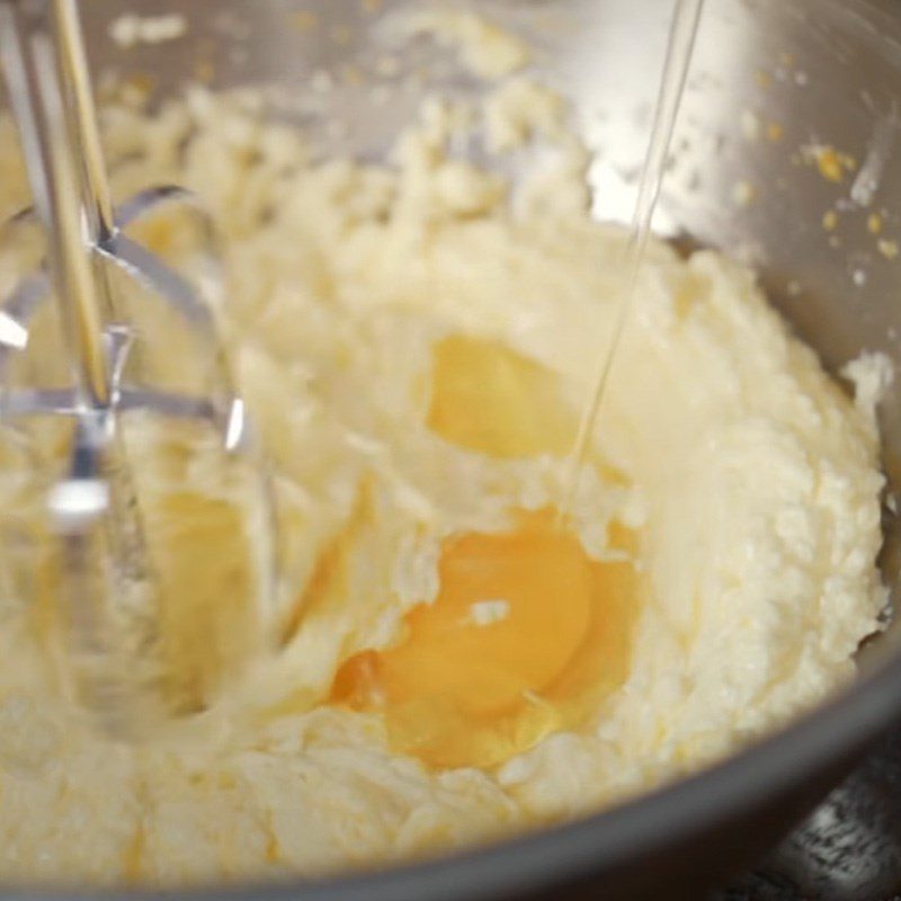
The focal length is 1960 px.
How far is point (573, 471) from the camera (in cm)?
38.5
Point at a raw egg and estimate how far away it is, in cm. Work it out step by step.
Pixel: (500, 592)
Opposite edges: (483, 765), (524, 359)
Apparent span = sqrt((524 - 483)**2 + (765 - 359)**2) = 408 px
True span ~ 7.5 cm
Depth = focal length * true span / apparent span = 1960 * 7.5 / 408 = 36.0 cm
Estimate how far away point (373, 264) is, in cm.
41.7
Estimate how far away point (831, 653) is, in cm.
33.0
